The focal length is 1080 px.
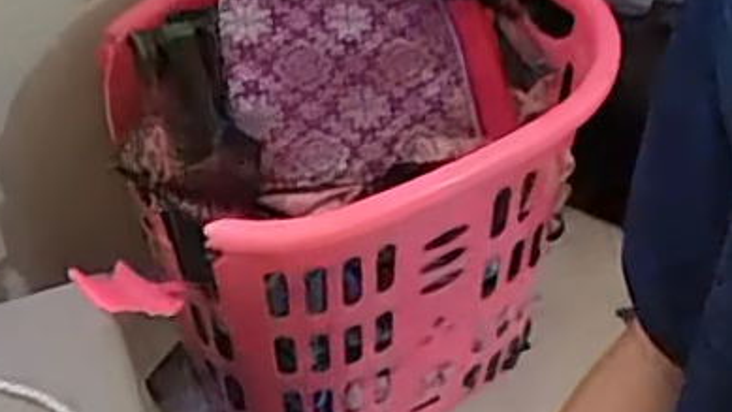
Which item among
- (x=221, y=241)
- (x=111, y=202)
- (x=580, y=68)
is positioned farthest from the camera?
(x=111, y=202)

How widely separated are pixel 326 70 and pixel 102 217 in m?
0.33

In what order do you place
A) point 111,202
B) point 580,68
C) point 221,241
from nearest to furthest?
point 221,241, point 580,68, point 111,202

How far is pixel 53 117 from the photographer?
1046 mm

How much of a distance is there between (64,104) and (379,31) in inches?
12.64

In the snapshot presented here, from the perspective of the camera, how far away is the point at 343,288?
2.901 ft

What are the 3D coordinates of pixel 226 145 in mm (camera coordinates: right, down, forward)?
(-107, -46, 824)

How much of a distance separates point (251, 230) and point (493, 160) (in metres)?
0.20

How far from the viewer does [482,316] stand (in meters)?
1.04

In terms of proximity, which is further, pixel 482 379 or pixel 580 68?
pixel 482 379

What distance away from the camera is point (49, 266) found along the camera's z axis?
108.8 cm

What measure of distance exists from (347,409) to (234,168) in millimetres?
306

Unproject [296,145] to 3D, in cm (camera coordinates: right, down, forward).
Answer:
(-5.8, -5.0, 89.1)

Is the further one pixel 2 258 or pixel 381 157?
pixel 2 258

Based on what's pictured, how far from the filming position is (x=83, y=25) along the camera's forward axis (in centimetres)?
101.3

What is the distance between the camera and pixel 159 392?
1.19 meters

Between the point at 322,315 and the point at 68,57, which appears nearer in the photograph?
the point at 322,315

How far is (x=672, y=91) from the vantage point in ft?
1.20

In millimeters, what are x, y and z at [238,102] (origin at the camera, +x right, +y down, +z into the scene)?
(-109, -88, 913)

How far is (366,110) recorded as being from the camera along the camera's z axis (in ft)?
3.04

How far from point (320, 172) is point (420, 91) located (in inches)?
5.07

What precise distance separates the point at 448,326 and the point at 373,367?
0.08 meters

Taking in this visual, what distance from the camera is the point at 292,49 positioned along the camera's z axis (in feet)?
3.06
